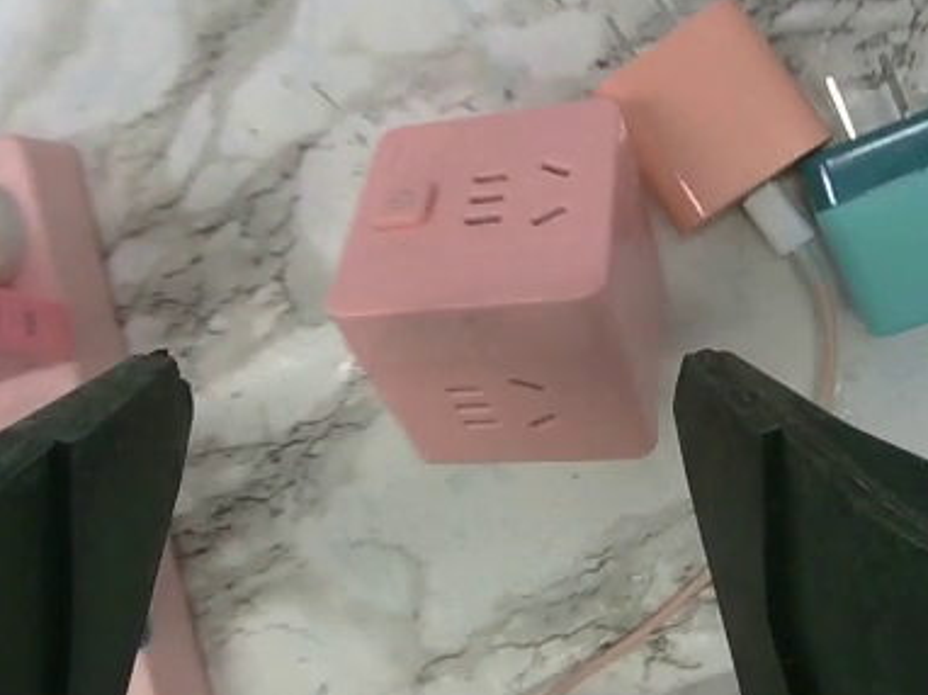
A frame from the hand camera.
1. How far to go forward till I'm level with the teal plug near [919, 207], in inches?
Roughly 2.3 in.
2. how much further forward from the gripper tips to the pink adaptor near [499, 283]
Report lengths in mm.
Roughly 34 mm.
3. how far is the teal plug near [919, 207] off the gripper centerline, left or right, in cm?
Right: 10.5 cm.
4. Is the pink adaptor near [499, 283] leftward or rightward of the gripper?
Right.
